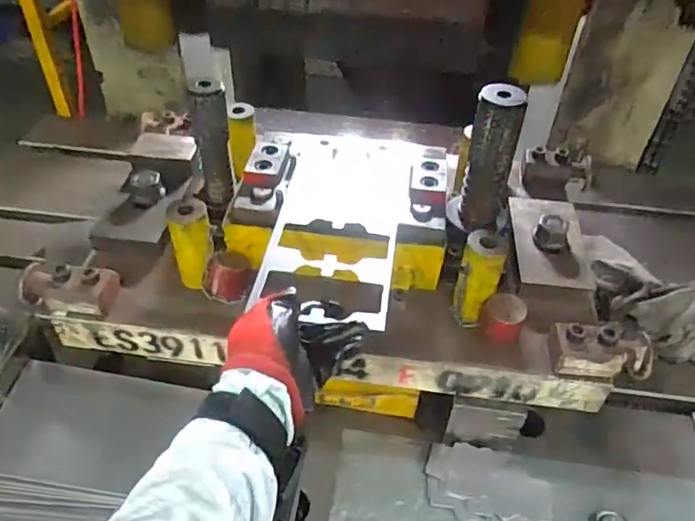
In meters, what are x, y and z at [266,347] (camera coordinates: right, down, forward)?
(-0.058, 0.063, 0.411)

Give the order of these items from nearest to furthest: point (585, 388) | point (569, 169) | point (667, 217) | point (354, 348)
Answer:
point (354, 348) → point (585, 388) → point (569, 169) → point (667, 217)

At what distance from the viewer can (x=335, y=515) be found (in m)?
0.586

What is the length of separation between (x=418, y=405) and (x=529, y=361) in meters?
0.142

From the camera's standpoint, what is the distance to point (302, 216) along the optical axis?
597 mm

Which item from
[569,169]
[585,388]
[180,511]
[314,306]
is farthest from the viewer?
[569,169]

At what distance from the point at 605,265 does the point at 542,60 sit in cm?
46.8

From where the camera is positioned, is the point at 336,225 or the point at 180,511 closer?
the point at 180,511

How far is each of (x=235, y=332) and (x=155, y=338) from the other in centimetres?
20.2

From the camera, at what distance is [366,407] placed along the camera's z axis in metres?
0.643

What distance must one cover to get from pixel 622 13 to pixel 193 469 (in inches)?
35.90

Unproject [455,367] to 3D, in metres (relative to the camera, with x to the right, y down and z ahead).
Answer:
(0.108, 0.108, 0.576)

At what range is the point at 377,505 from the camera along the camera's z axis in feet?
1.954

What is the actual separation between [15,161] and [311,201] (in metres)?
0.716

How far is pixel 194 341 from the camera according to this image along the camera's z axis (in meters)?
0.596

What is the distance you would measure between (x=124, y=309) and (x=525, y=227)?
466mm

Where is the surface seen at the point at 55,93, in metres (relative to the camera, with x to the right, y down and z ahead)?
(-0.635, -0.363, 1.253)

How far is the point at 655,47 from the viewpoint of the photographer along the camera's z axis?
0.912 meters

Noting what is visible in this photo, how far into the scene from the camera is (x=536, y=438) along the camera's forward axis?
655mm

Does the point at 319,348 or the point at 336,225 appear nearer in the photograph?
the point at 319,348

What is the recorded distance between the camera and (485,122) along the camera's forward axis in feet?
1.867

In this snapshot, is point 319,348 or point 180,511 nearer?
point 180,511

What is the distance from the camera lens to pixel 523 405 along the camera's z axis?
0.593 meters
